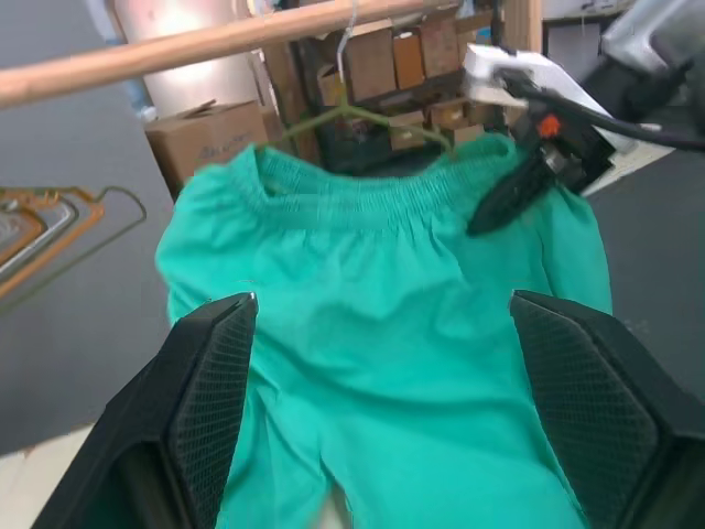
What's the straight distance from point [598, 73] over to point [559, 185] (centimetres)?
7.1 centimetres.

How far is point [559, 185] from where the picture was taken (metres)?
0.264 metres.

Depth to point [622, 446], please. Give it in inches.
2.6 inches.

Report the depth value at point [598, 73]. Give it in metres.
0.257 metres.

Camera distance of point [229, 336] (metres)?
0.085 metres.

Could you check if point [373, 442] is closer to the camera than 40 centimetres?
Yes.

